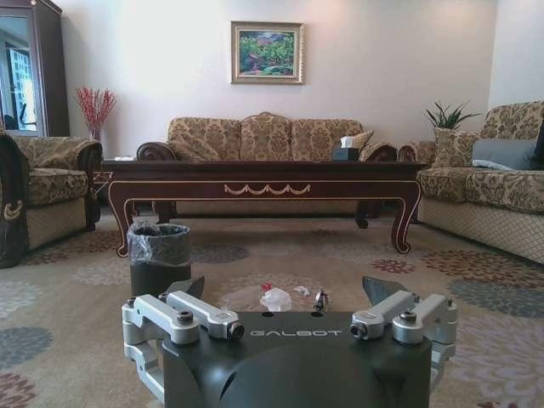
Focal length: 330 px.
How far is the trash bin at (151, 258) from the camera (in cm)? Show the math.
True size: about 20.2 cm
Endpoints: (129, 259), (189, 258)
Size in the image = sqrt((189 - 129)^2 + (259 - 258)^2) = 60 px
Depth = focal length * true size / size in the image = 330 * 20.2 / 60 = 111.1 cm
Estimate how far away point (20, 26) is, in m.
3.126
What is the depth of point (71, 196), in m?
2.027
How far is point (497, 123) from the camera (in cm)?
256.0
